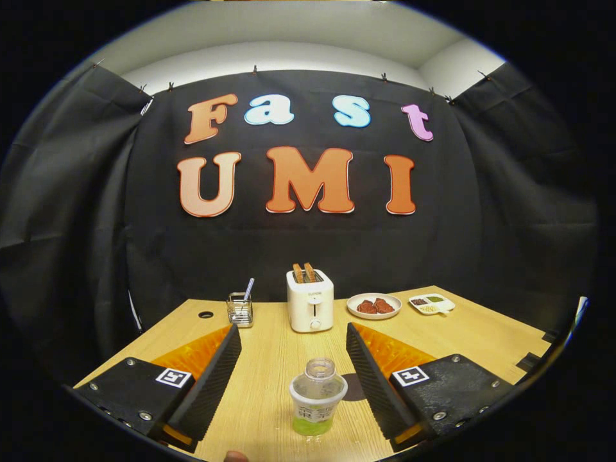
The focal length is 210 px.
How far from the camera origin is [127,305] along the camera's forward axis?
0.623m

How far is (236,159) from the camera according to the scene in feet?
2.547

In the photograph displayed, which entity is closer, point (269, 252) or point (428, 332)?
point (428, 332)

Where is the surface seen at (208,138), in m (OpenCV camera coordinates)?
(-0.428, -0.471, 0.766)

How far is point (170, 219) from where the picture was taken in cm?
74.0

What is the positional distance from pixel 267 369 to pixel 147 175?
0.986 m

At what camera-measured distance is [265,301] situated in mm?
783

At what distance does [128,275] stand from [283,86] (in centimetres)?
129.1

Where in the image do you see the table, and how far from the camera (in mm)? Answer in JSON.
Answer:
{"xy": [276, 359], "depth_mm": 376}

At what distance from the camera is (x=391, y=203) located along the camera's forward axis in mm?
870

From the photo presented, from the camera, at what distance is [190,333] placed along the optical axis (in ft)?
1.463

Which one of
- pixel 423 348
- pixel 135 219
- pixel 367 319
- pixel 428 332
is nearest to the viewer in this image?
pixel 423 348

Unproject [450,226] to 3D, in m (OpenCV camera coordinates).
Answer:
(0.756, -0.034, 0.928)

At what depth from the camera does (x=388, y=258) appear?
863 millimetres

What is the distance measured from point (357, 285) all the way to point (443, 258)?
0.509 m

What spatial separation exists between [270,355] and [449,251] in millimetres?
1008

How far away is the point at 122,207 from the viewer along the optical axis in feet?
2.233

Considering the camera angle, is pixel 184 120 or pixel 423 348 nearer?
pixel 423 348
